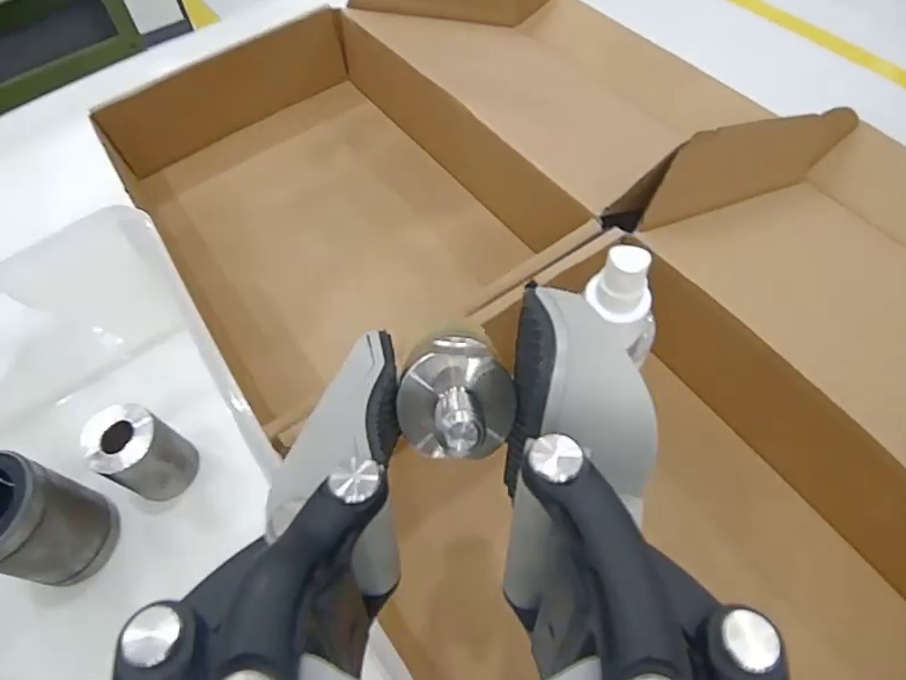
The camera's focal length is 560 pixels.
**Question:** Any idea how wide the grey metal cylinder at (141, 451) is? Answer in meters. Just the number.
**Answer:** 0.037

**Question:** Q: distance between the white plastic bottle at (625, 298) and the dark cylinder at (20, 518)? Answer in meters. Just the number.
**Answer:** 0.277

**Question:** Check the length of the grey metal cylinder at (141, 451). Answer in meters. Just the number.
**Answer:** 0.061

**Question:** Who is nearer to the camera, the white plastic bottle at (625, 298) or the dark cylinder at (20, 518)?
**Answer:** white plastic bottle

